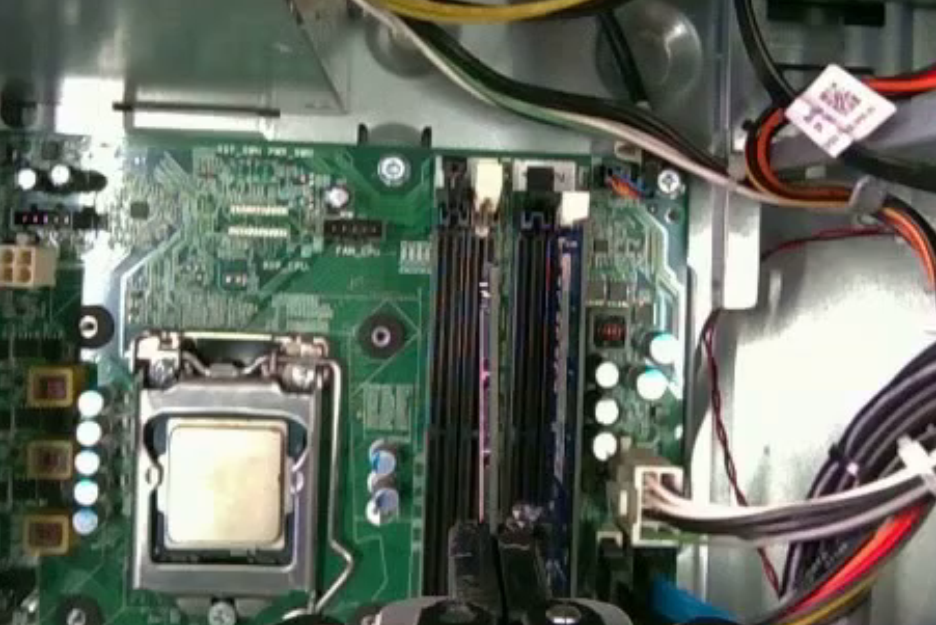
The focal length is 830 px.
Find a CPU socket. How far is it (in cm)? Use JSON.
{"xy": [231, 472], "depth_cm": 20.6}
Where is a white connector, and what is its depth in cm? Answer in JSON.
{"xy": [23, 266], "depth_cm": 20.1}
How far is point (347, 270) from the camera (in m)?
0.214
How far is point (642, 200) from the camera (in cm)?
21.7
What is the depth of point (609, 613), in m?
0.112
